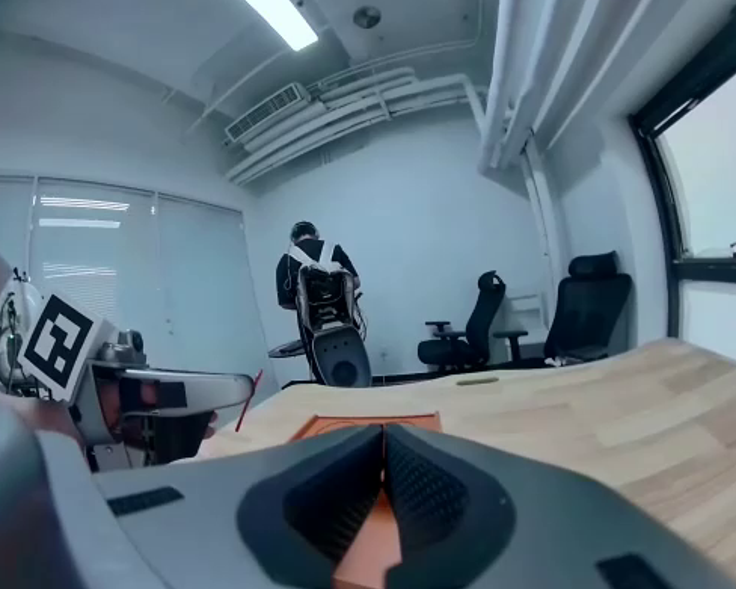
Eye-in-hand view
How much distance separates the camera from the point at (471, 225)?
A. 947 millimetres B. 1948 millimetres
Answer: B.
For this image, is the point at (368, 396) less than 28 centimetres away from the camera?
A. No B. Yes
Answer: A.
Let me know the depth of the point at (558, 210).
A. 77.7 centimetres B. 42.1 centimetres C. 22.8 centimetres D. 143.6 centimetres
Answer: D.
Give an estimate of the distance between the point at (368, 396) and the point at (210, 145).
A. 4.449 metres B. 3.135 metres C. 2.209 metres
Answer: B.
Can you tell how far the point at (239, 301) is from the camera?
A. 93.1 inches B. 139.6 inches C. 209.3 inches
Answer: A.
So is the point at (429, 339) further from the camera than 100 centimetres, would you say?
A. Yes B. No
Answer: A.
